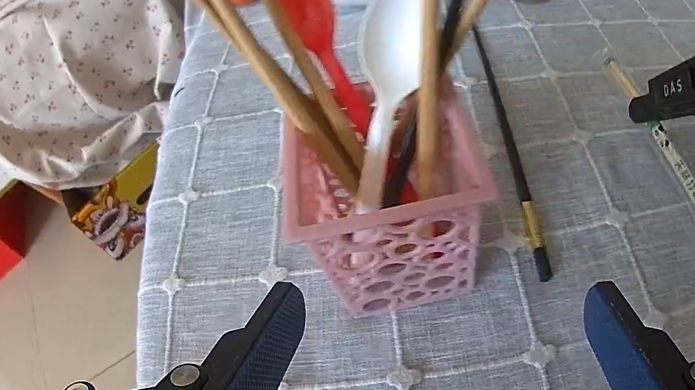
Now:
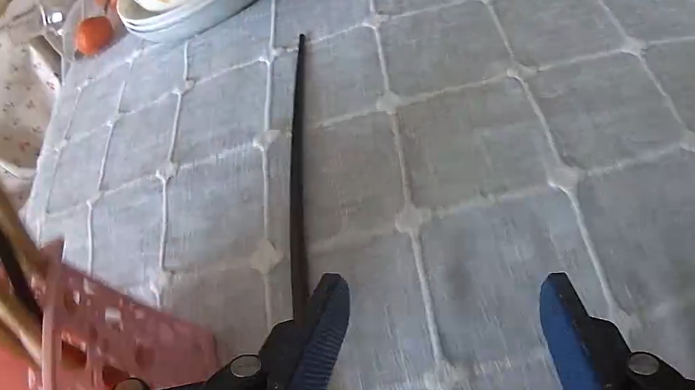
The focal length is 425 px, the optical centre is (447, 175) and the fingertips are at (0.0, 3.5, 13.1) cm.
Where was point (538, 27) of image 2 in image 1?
[629, 46]
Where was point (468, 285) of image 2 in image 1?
[620, 172]
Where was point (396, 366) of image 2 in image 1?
[586, 213]
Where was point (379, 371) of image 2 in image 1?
[576, 216]
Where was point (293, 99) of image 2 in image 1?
[480, 62]
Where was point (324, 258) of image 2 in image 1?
[528, 153]
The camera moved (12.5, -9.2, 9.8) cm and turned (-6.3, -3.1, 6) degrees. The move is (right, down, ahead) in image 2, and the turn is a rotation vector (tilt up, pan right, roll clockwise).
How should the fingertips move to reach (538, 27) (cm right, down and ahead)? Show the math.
In image 1: (629, 46)
Lens distortion: too large to triangulate
Estimated depth ≈ 24.2 cm
Right of the camera ≈ 5.5 cm
Down from the camera ≈ -8.9 cm
From the fingertips = (right, down, depth) − fingertips = (5.5, -8.9, 24.2) − (0.0, 3.5, 13.1) = (5.5, -12.4, 11.1) cm
Would the fingertips close on that exact spot? no
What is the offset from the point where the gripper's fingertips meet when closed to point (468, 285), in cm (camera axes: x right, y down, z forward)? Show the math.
In image 1: (620, 172)
Lens distortion: small
Corrected for the turn = (620, 172) rotated by (6.3, 3.1, -6) degrees = (645, 104)
Parallax in y = 104 − 285 = -181 px
Pixels from centre = 104 − 175 = -71 px
Depth = (focal length × move down − pixels from centre × move ahead) / parallax = (425 × (-9.2) − (-71) × 9.8) / (-181) = (-3910 − (-695.8)) / (-181) = -3214.2 / (-181) = 17.8 cm
Right of the camera = (x − centre x) × depth / focal length = (468 − 447) × 17.8 / 425 = 0.9 cm
Down from the camera = (y − centre y) × depth / focal length = (285 − 175) × 17.8 / 425 = 4.6 cm
From the fingertips = (right, down, depth) − fingertips = (0.9, 4.6, 17.8) − (0.0, 3.5, 13.1) = (0.9, 1.1, 4.7) cm
Would the fingertips close on that exact spot? no
